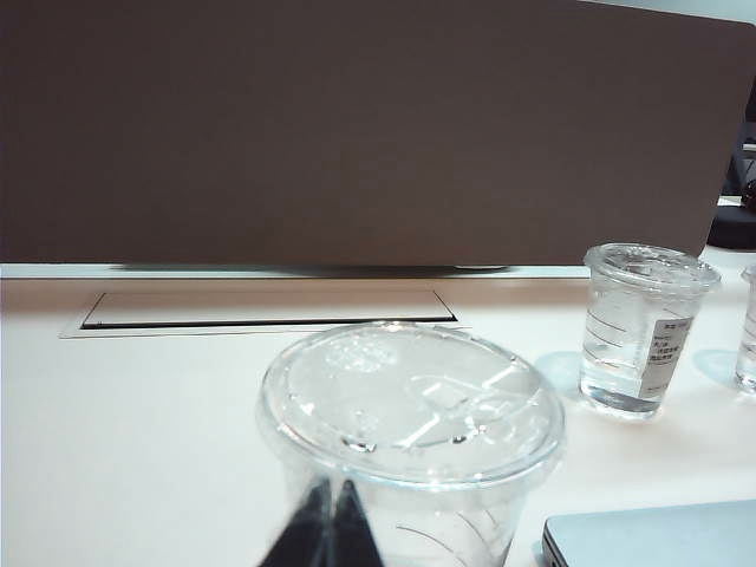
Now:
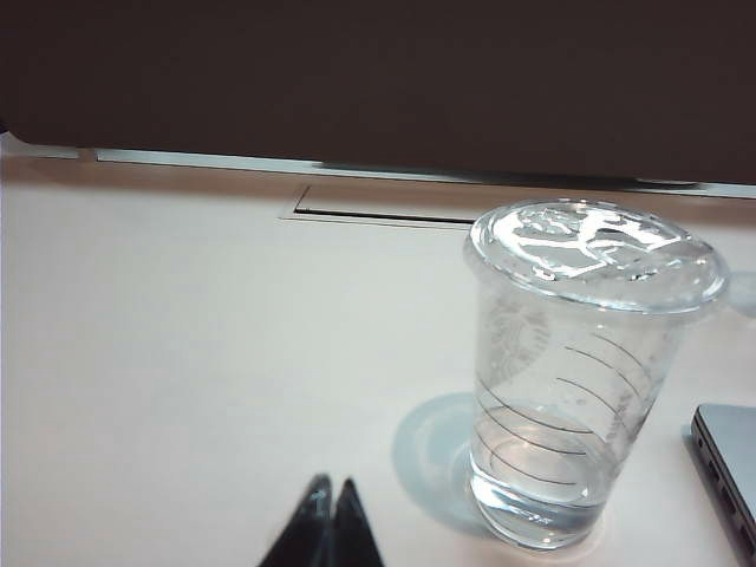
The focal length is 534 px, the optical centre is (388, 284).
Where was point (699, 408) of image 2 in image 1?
[548, 522]
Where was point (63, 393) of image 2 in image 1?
out of view
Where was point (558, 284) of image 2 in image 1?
[375, 457]
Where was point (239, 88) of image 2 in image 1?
[5, 185]
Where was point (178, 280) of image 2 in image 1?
out of view
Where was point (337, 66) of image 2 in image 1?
[130, 161]
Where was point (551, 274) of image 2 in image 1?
[366, 444]
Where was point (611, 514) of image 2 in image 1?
out of view
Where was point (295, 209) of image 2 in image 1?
[83, 324]
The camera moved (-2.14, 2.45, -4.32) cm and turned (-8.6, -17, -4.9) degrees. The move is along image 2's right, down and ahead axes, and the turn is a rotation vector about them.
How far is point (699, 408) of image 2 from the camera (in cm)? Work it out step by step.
In image 1: (548, 522)
Lens distortion: small
Without the rotation = (548, 522) rotated by (8.6, 17, 4.9) degrees = (706, 477)
Shift in y = 477 − 408 = 69 px
Pixels from centre = 477 − 284 = 193 px
Depth = (focal length × move down − pixels from centre × move ahead) / shift = (534 × 2.45 − 193 × (-4.32)) / 69 = (1308.3 − (-833.76)) / 69 = 2142.06 / 69 = 31.0 cm
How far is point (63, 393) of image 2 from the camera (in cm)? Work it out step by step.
In image 1: out of view, so can't triangulate
Depth ≈ 34.3 cm
